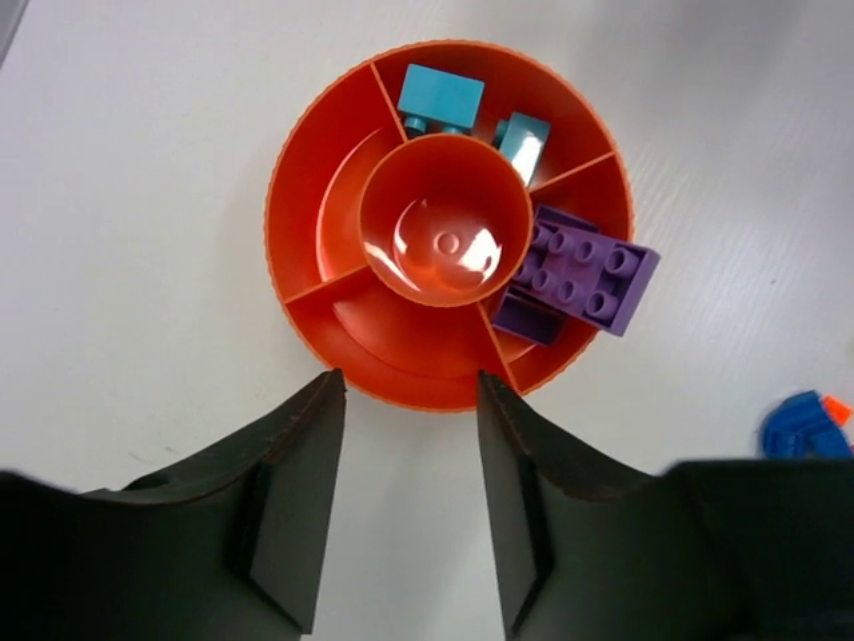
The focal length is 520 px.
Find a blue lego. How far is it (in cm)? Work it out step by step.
Pixel: (437, 96)
Edges: (400, 97), (475, 116)
Size in pixels = sqrt((475 - 400)**2 + (116 - 97)**2) = 77 px
Actual size ~ 3.1 cm
Depth = focal length * actual size / size in pixels = 520 * 3.1 / 77 = 20.9 cm
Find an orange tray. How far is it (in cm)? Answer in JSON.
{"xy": [410, 337], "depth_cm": 25.8}
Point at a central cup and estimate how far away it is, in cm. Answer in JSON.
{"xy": [446, 217], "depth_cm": 27.2}
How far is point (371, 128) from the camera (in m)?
0.250
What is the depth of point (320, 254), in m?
0.261
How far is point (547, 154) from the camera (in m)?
0.250
